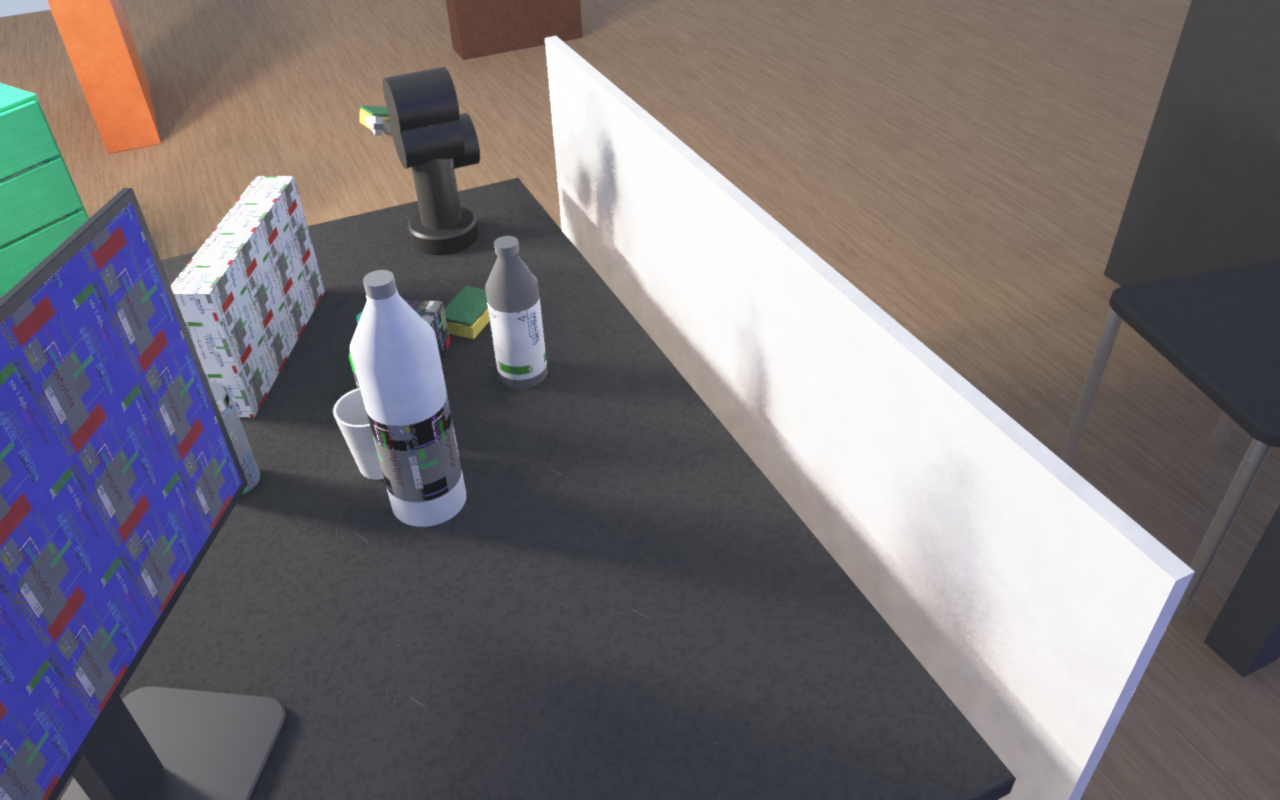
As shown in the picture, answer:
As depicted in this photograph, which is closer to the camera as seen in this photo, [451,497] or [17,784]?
[17,784]

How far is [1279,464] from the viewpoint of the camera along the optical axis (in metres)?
2.10

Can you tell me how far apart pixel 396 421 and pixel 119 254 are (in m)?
0.33

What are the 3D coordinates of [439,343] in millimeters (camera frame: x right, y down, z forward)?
(-279, -79, 1369)

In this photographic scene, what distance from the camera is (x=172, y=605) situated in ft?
2.90

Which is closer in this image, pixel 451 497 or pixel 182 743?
pixel 182 743

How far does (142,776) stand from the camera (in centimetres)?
86.9

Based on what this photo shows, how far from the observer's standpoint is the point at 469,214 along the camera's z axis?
1.64m

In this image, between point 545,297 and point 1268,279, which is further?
point 1268,279

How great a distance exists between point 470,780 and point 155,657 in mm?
370

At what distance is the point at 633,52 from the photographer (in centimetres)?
407.9

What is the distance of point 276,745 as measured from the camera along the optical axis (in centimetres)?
92.7

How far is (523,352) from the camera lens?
51.03 inches

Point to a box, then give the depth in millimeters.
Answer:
(251, 291), 1285 millimeters

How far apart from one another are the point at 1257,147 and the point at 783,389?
1.60m

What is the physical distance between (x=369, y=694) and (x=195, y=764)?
6.39 inches

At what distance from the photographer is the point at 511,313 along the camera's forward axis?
125.5 cm

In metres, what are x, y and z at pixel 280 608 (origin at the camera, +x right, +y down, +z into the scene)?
(-0.385, 0.223, 1.053)
